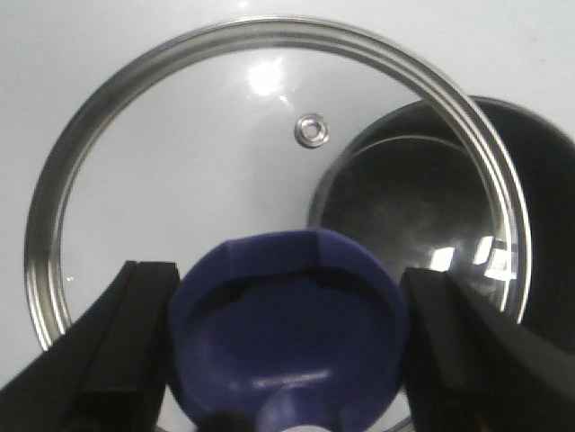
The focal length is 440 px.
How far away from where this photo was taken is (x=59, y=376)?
72 mm

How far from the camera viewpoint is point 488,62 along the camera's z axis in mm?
320

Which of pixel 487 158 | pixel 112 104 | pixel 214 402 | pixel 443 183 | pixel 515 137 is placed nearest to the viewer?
pixel 214 402

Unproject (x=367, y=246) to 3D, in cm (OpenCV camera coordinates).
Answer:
(5.5, 3.5, 30.6)

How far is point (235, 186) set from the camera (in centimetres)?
31.8

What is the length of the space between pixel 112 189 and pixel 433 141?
0.749 ft

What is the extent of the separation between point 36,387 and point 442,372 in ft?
0.223

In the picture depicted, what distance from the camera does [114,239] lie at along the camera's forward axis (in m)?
0.315

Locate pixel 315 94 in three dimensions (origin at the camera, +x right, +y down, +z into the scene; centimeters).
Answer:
(2.0, -7.3, 31.9)

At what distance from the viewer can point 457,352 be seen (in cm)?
8.5

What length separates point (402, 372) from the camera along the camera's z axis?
0.323ft

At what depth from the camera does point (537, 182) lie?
0.276 m

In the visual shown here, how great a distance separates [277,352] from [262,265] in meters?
0.022

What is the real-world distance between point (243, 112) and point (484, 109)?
160 mm

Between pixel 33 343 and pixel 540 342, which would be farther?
pixel 33 343

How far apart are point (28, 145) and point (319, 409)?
0.985ft

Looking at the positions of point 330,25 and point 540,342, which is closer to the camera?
point 540,342

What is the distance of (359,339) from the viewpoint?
0.098m

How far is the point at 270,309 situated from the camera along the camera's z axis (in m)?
0.097

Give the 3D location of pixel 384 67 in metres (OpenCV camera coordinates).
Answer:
(0.037, -0.049, 0.168)

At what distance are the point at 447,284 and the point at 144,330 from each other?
0.221ft

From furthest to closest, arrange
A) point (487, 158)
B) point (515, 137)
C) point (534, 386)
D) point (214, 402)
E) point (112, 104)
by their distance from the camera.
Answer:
point (515, 137) → point (487, 158) → point (112, 104) → point (214, 402) → point (534, 386)

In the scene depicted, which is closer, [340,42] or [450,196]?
[340,42]
